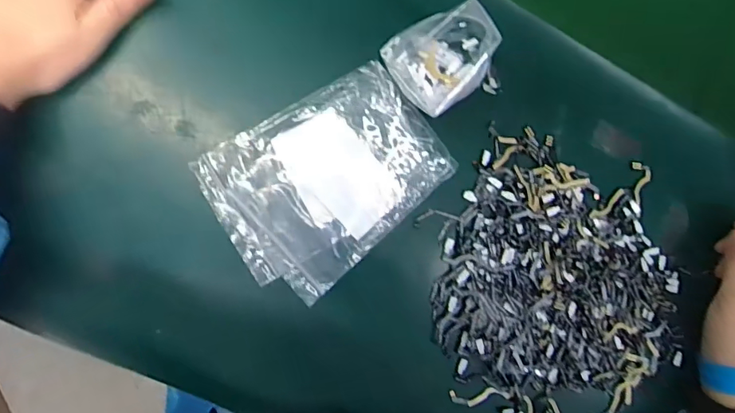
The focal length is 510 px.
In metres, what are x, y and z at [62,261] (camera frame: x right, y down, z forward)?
(-0.199, 0.036, 0.334)

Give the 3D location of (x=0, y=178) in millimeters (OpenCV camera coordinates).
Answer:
(-232, -17, 322)

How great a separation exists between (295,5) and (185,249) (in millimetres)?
190

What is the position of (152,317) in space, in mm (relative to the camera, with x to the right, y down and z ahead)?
(-146, 76, 348)

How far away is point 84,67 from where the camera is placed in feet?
1.062

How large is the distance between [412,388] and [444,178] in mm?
158

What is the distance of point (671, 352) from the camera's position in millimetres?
408

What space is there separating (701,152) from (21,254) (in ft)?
1.598

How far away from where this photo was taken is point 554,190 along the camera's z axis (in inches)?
15.21

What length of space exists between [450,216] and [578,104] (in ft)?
0.430

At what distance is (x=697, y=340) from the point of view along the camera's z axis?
40.2 cm

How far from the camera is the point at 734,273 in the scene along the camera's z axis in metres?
0.378

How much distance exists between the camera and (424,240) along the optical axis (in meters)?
0.379

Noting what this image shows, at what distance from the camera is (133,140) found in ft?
1.138

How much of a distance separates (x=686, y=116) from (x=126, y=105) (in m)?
0.400

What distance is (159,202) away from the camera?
13.88 inches

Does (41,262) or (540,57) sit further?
(540,57)

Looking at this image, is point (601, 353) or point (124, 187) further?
point (601, 353)

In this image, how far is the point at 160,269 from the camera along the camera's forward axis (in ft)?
1.148

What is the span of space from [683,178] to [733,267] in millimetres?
75

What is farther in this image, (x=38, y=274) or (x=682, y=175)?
(x=682, y=175)
